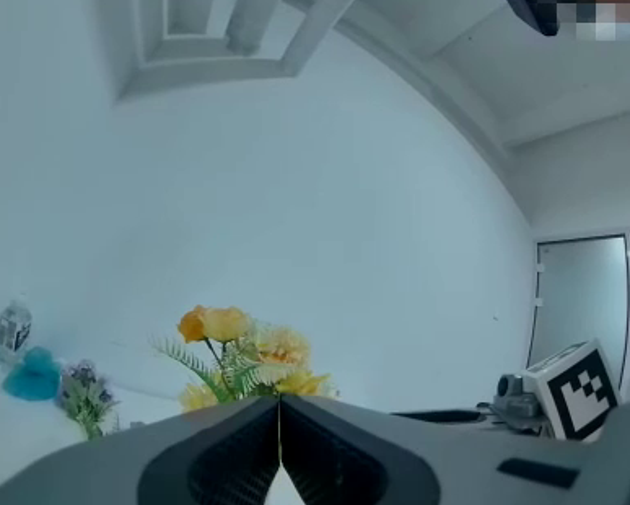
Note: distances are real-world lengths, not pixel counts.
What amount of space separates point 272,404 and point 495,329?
2.019 m

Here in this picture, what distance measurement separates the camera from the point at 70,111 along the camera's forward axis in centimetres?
37.6

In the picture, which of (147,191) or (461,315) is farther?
(461,315)

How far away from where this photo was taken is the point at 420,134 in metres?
1.292

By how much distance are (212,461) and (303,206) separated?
834 millimetres

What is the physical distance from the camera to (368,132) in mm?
1075

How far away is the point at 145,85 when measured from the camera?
61.9 cm

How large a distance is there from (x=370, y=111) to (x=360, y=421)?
1.286 meters

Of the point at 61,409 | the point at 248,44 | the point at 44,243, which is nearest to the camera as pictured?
the point at 61,409

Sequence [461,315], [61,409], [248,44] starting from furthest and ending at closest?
[461,315] > [248,44] > [61,409]

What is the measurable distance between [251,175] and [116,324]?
2.017 feet

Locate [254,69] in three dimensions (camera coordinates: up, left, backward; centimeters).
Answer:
(72.1, 21.0, -82.6)

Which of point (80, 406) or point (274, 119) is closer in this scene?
point (80, 406)

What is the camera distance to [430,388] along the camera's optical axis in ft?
3.703

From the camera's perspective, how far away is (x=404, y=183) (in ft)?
3.769

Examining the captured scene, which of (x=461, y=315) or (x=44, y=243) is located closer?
(x=44, y=243)

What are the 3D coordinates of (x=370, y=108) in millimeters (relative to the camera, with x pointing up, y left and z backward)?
(689, -279, -1108)

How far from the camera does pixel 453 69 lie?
6.052 feet

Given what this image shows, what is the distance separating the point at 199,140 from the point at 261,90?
33.3 cm

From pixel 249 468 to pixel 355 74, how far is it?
4.708 ft

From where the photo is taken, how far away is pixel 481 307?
143.7cm

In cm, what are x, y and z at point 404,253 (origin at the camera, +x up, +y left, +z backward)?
(-0.1, -39.9, -109.0)

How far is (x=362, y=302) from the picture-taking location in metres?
0.941
